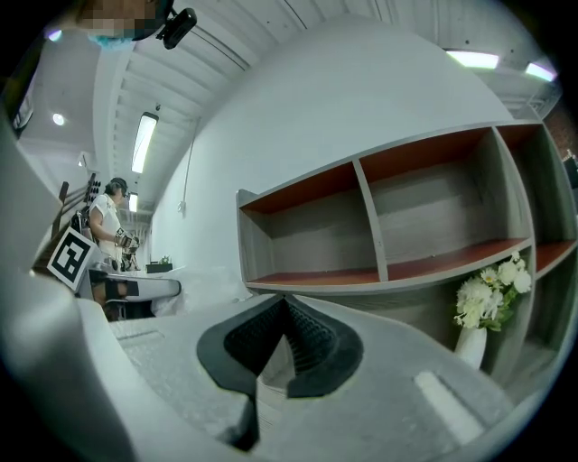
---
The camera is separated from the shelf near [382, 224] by 27.9 centimeters.
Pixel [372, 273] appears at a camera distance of 23.1 centimeters.
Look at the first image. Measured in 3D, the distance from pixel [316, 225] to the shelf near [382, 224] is 17.0 centimeters.
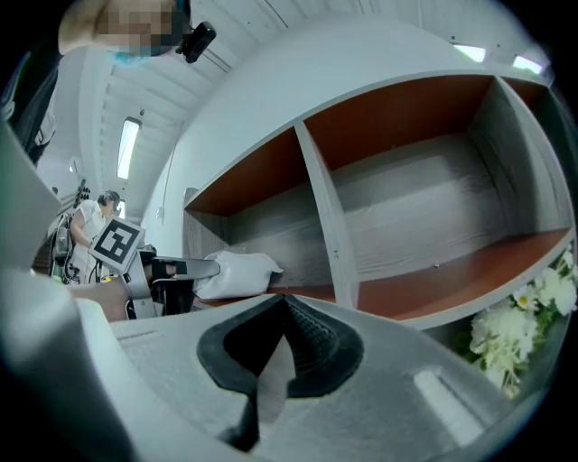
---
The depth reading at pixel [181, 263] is 16.7 centimeters.
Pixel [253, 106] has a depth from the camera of 38.5 centimeters.
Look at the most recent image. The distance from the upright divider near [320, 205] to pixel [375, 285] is 14.1 centimeters.
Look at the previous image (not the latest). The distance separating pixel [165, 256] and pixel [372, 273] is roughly 194.8 centimeters.
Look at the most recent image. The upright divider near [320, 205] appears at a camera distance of 11.1 centimeters.
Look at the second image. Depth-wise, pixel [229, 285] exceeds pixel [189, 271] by 3.3 centimeters.
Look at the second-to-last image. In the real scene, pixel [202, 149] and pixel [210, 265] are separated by 90.5 centimeters, point to point.
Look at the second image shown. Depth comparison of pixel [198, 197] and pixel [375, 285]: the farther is pixel [198, 197].
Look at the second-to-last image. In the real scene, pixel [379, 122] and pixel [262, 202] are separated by 39.7 centimeters, point to point.
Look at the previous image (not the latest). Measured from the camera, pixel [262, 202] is 34.9 centimeters away.
